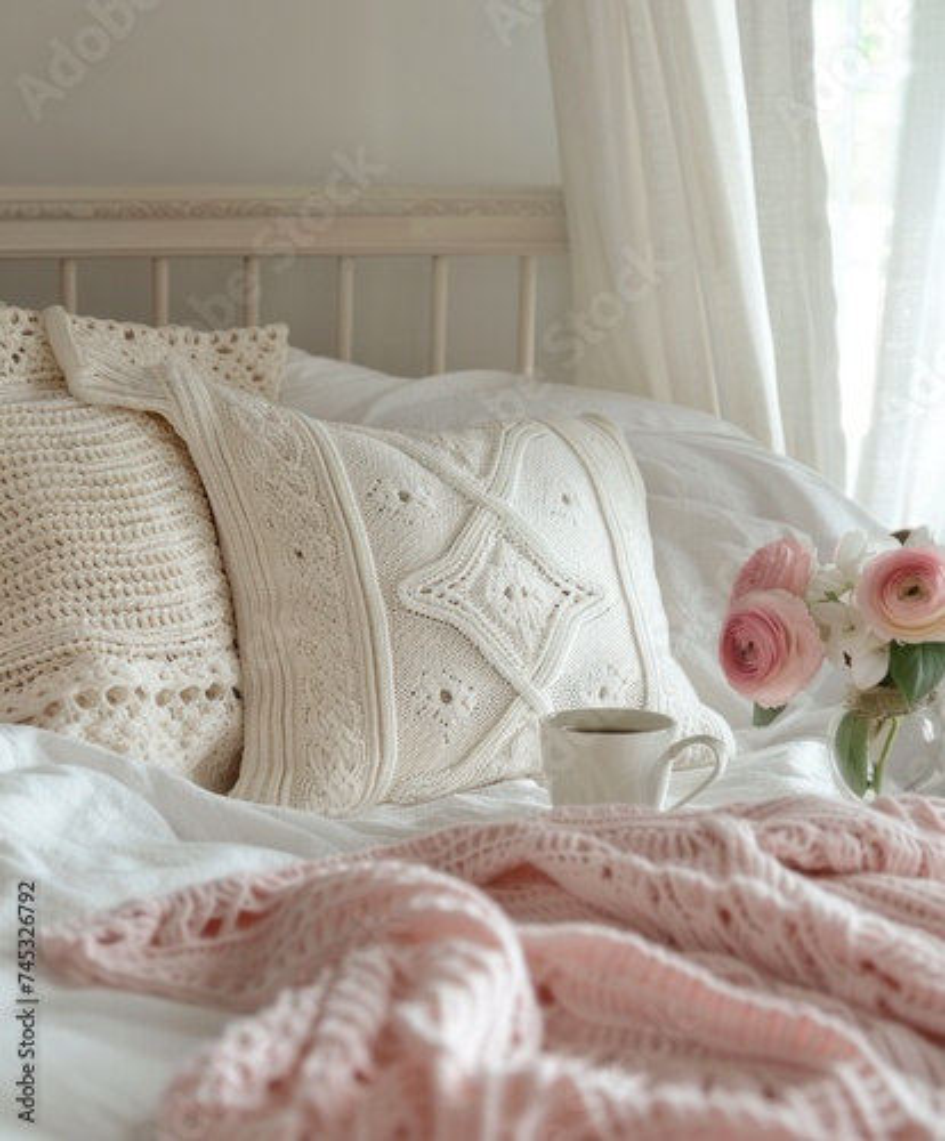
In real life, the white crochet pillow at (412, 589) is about 0.5 m long.
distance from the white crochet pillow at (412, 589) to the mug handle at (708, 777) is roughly 0.3 m
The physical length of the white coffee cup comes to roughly 0.1 m.
